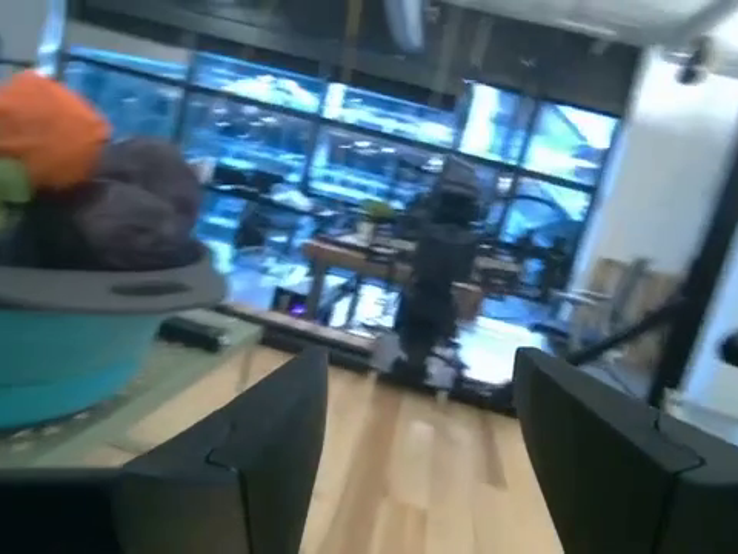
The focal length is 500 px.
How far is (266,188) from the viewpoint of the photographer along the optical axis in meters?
4.421

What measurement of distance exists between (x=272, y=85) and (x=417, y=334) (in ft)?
13.397

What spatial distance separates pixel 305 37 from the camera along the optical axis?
4.264 m

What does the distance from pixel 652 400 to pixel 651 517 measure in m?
0.779

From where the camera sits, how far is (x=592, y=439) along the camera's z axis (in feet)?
0.240

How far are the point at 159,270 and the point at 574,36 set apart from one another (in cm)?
459.2

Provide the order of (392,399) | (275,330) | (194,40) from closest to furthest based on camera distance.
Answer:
(392,399) → (275,330) → (194,40)

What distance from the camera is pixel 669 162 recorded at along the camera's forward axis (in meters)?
3.837

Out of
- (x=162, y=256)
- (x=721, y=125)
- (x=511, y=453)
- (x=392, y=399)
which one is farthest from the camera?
(x=721, y=125)

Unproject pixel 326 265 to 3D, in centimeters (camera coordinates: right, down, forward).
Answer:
(-17.7, -4.8, 211.4)

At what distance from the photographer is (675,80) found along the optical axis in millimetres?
3799

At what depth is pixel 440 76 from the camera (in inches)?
164.17

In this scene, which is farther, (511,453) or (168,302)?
(511,453)

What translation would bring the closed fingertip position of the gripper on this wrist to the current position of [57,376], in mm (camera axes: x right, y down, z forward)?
(-136, 19, 89)

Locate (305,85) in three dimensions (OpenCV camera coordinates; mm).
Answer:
(-545, -1639, 4292)

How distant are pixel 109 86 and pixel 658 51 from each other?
464.0 centimetres

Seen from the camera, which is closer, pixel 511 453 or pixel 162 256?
pixel 162 256

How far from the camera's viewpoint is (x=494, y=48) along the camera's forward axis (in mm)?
4102

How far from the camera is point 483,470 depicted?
22.25 inches

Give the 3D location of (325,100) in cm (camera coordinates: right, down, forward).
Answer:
(-37.3, -150.4, 427.9)

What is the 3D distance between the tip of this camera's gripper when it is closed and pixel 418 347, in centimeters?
65.7

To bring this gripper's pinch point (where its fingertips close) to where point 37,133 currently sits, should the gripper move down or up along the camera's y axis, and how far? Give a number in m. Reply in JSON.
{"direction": "up", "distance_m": 0.073}

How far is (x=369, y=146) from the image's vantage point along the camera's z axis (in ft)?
13.935

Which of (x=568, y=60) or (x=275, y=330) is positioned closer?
(x=275, y=330)

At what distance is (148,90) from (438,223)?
4668mm

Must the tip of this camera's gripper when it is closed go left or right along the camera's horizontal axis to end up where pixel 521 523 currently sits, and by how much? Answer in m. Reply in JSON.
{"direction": "right", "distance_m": 0.136}

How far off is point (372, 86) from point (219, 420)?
14.644ft
